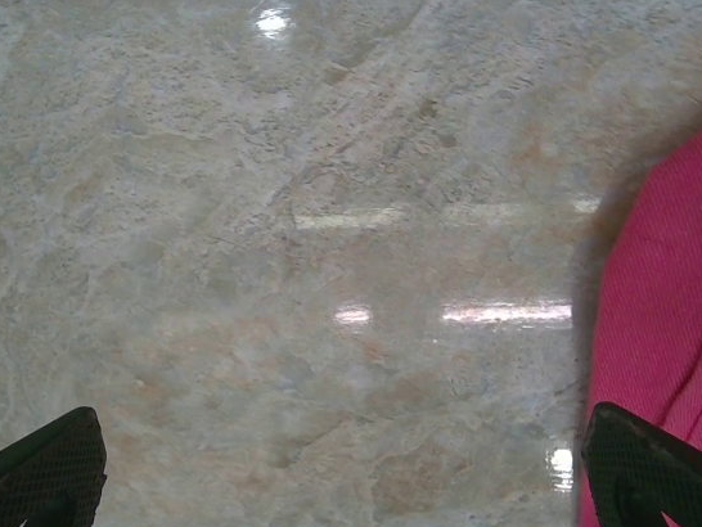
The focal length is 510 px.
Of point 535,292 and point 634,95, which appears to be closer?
point 634,95

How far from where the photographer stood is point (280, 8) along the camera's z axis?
0.169 m

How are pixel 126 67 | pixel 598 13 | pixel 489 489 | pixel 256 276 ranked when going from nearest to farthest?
pixel 598 13, pixel 126 67, pixel 256 276, pixel 489 489

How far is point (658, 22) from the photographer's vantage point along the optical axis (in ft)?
0.513

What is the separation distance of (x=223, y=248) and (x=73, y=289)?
0.080 meters

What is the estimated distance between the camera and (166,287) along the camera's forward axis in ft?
0.725

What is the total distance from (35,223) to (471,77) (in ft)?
0.628

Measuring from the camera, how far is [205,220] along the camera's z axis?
8.09 inches

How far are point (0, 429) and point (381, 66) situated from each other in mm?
283

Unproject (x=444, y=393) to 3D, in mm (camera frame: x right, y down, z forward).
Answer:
(41, 58, 224)

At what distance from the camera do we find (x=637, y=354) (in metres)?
0.191

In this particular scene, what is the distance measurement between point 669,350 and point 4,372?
30.9 cm

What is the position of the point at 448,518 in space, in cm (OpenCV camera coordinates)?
(4.9, 12.9, 25.5)

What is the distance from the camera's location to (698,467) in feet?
0.225

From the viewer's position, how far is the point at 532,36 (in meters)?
0.163

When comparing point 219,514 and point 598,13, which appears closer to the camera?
point 598,13

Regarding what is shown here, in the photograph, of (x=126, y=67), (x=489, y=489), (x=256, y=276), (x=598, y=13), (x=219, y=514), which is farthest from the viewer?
(x=219, y=514)

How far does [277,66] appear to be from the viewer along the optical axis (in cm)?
17.7

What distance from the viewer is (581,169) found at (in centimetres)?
17.7

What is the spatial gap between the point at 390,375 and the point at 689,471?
15.9cm

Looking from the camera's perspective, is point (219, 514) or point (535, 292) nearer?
point (535, 292)

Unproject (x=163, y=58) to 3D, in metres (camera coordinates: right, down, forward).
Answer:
(-0.068, -0.075, 0.181)

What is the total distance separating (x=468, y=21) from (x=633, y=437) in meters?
0.135
